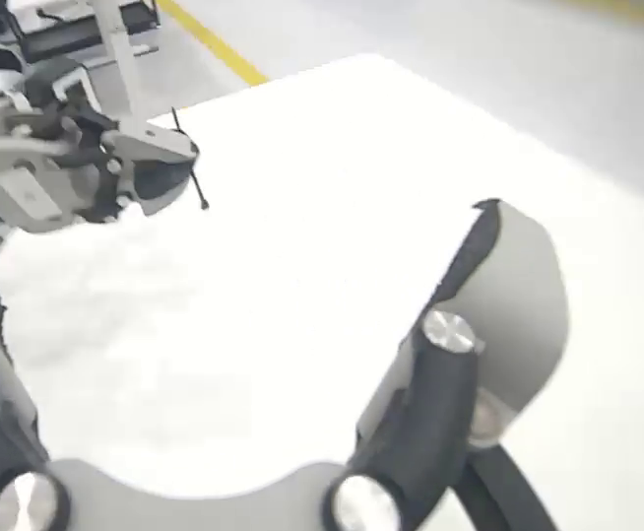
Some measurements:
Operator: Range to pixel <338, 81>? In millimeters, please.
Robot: Pixel <338, 81> is at a depth of 545 millimetres.
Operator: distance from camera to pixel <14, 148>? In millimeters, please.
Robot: Looking through the camera, pixel <14, 148> is about 200 millimetres away.
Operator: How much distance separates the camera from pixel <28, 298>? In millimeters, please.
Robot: The camera sees pixel <28, 298> at a depth of 365 millimetres.
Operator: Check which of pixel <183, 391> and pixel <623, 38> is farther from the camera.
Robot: Given pixel <183, 391> and pixel <623, 38>, the farther one from the lens is pixel <623, 38>.
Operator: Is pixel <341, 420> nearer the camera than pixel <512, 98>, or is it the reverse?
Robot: Of pixel <341, 420> and pixel <512, 98>, the one in front from the camera's view is pixel <341, 420>.
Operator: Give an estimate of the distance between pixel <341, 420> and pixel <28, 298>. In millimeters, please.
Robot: The segment joining pixel <341, 420> and pixel <28, 298> has a length of 290 millimetres.
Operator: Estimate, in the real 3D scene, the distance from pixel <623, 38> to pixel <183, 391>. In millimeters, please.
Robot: The vector from pixel <623, 38> to pixel <183, 391> has a length of 1986 millimetres.
